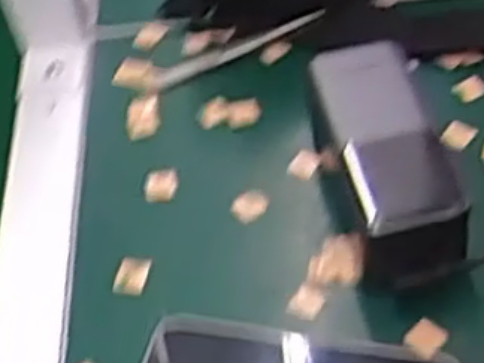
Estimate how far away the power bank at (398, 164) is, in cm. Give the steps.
Endpoints: (344, 48), (420, 275)
Real size ~ 12.1 cm
Size in the image = sqrt((420 - 344)**2 + (275 - 48)**2) = 239 px
Focal length ~ 980 px
Distance = focal length * real size / size in the image = 980 * 12.1 / 239 = 49.6 cm
